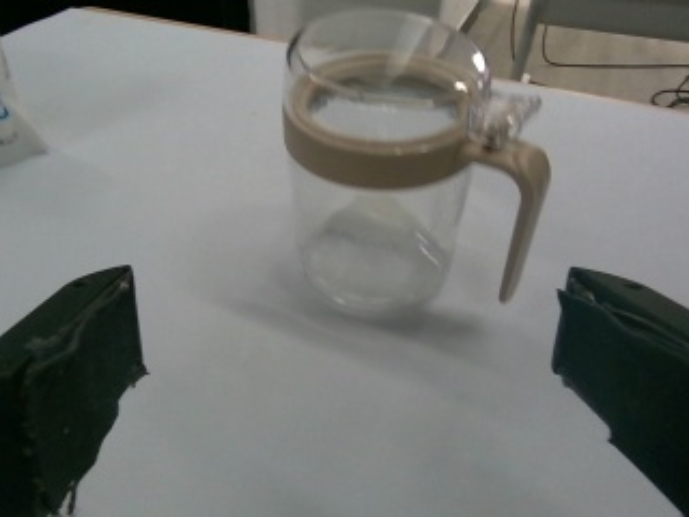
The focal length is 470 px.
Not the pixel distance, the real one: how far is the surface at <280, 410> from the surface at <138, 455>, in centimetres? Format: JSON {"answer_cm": 5.8}
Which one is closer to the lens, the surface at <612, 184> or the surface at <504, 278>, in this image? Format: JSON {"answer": "surface at <504, 278>"}
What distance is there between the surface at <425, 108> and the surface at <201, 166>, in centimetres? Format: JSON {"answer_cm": 19.2}
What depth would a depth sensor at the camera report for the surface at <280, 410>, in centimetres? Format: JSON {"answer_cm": 19.3}
